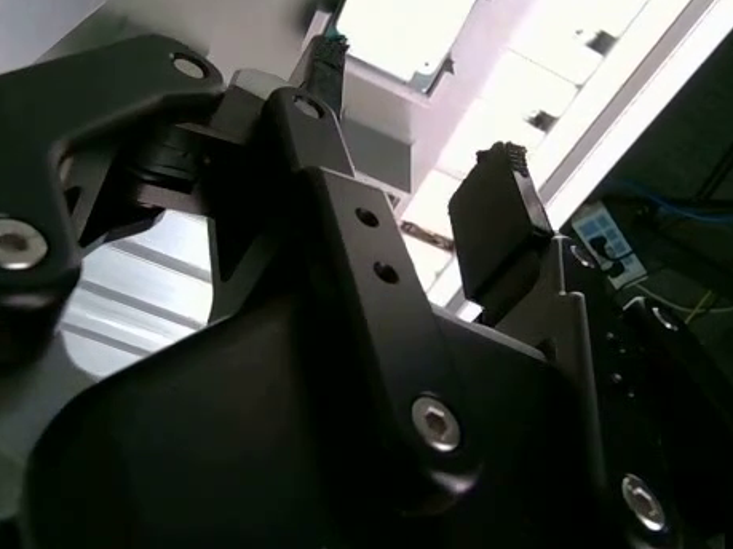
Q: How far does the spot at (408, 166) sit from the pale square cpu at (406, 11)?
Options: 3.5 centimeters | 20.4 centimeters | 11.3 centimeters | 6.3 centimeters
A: 6.3 centimeters
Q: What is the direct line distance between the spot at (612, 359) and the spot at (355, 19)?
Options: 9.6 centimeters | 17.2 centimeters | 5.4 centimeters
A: 17.2 centimeters
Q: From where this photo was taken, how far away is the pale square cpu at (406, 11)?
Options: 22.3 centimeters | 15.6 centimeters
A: 22.3 centimeters
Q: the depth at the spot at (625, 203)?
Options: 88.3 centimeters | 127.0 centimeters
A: 127.0 centimeters
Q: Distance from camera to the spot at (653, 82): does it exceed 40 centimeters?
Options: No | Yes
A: No
